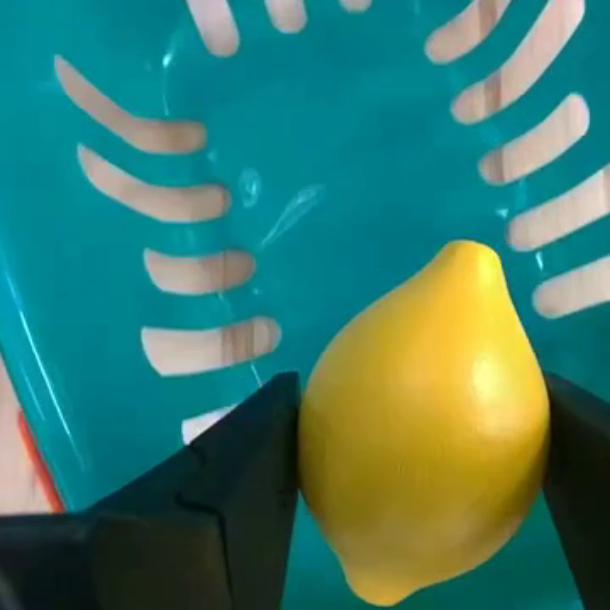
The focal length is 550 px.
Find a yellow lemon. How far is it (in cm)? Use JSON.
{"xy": [421, 422], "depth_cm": 8.1}
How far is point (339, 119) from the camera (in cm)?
20.8
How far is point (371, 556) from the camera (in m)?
0.089
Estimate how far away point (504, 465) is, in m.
0.083
